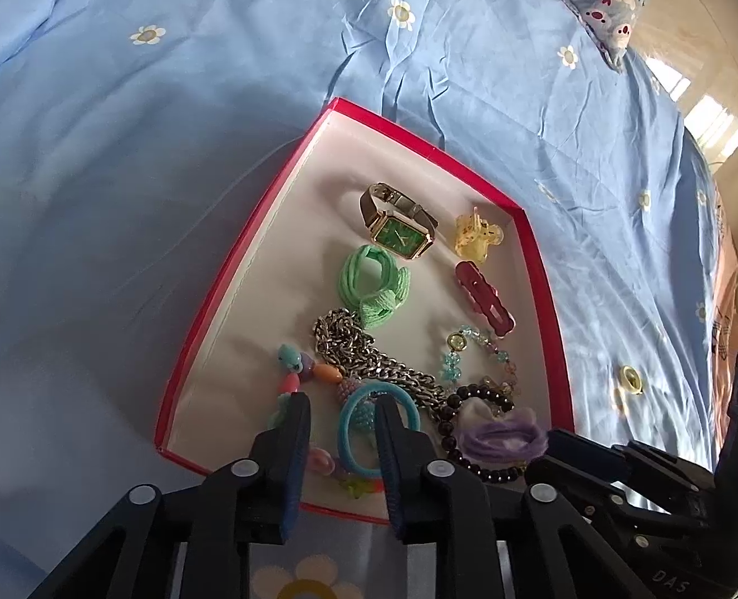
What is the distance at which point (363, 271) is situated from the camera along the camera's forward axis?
188 mm

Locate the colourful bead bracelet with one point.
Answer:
(301, 369)

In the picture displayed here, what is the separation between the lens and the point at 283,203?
192 mm

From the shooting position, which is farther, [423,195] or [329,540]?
[423,195]

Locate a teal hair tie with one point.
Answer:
(357, 441)

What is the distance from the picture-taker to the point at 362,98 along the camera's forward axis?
35.7 cm

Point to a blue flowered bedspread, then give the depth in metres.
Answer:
(107, 145), 0.175 metres

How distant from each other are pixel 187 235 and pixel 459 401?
16.3 centimetres

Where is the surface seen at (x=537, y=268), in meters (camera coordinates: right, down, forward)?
(0.143, -0.028, 0.266)

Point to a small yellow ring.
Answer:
(630, 379)

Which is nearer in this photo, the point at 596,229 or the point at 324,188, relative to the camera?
the point at 324,188

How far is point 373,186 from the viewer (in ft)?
0.740

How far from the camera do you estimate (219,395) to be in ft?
0.391

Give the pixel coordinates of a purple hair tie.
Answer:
(501,438)

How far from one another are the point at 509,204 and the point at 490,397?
0.213m

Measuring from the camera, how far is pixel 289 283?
0.164 metres

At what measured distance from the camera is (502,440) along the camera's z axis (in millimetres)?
149

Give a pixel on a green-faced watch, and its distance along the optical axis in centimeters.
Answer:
(402, 234), 20.6 centimeters

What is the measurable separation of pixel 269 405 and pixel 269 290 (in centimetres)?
5.6

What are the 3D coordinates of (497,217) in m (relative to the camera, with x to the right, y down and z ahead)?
(0.127, -0.080, 0.313)

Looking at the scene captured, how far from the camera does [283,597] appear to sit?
90 millimetres

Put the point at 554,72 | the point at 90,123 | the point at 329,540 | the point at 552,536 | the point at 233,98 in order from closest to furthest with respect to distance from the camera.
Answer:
the point at 552,536 → the point at 329,540 → the point at 90,123 → the point at 233,98 → the point at 554,72

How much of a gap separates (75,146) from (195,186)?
121 mm
